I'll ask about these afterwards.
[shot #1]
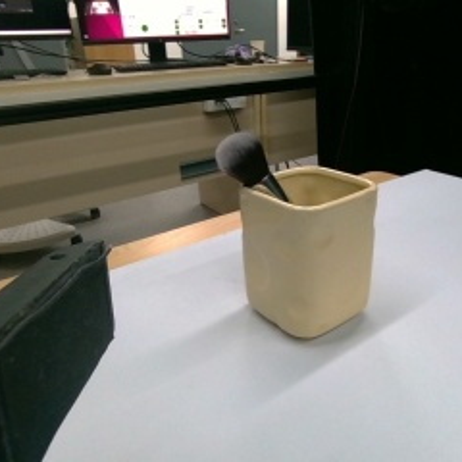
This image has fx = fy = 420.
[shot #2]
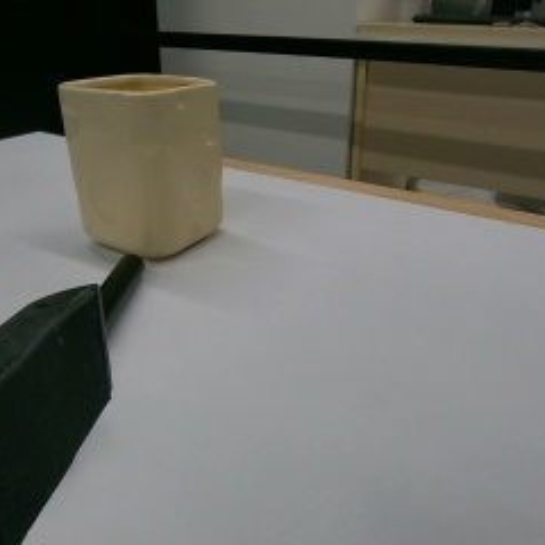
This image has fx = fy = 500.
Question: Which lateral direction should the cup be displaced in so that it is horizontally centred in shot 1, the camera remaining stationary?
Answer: Left.

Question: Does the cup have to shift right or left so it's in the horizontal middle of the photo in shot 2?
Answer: Right.

